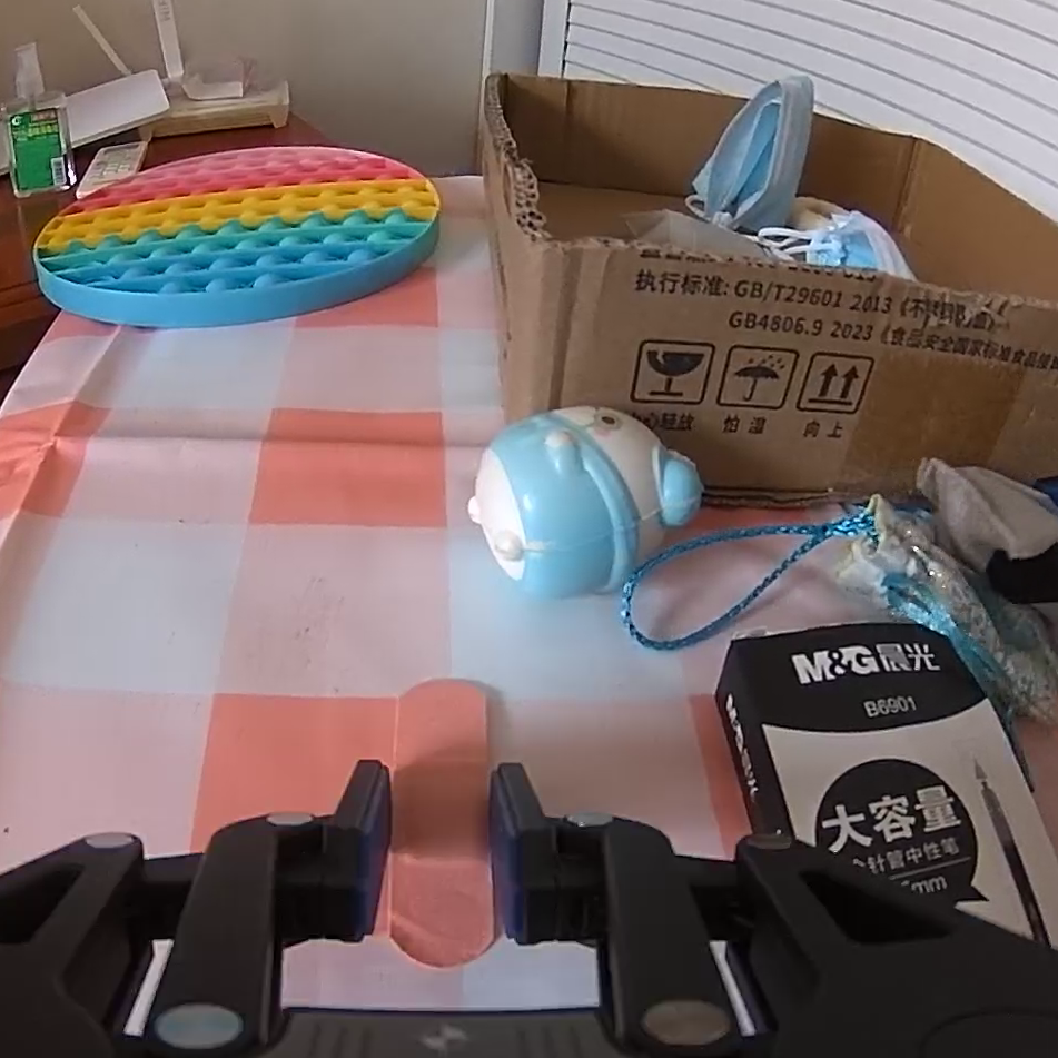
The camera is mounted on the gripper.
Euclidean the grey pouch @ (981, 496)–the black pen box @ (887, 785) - 10.0 cm
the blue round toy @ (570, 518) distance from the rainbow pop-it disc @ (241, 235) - 23.6 cm
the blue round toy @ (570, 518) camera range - 18.3 cm
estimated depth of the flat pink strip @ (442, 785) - 17.1 cm
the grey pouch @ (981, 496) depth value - 19.4 cm
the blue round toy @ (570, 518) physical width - 4.9 cm
